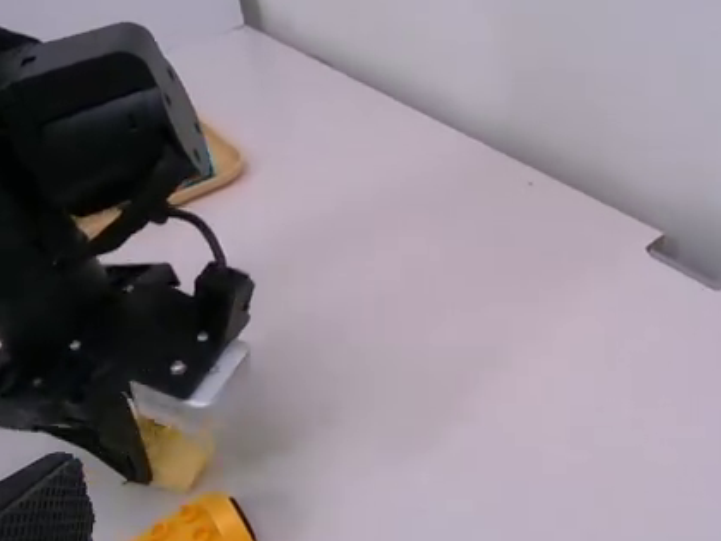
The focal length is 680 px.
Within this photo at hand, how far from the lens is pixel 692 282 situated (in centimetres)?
46.9

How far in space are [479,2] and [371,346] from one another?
1.142ft

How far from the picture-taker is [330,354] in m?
0.458

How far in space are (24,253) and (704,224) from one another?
465 mm

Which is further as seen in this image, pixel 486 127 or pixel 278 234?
pixel 486 127

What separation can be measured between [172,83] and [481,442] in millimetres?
254

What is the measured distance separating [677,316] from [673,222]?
0.389 feet

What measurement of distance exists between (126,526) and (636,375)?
309 mm

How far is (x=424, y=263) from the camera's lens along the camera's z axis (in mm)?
518

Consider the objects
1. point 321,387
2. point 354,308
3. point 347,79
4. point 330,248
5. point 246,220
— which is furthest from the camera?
point 347,79

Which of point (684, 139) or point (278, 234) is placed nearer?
point (684, 139)

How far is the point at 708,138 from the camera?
474mm

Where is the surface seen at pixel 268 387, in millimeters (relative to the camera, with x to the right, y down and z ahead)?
(-58, 75, 442)

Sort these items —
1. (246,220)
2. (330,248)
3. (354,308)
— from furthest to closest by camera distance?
(246,220) → (330,248) → (354,308)

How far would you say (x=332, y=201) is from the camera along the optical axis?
0.600 metres

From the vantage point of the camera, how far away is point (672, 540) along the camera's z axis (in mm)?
330

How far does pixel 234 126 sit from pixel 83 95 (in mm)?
488

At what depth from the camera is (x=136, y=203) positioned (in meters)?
0.283

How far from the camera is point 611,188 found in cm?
57.2

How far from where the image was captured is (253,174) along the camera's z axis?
653 millimetres

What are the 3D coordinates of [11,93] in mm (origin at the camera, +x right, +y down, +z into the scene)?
(-130, -66, 255)

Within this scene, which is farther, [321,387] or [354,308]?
[354,308]

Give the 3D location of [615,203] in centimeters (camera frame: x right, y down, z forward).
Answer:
(22.4, -5.9, 57.5)
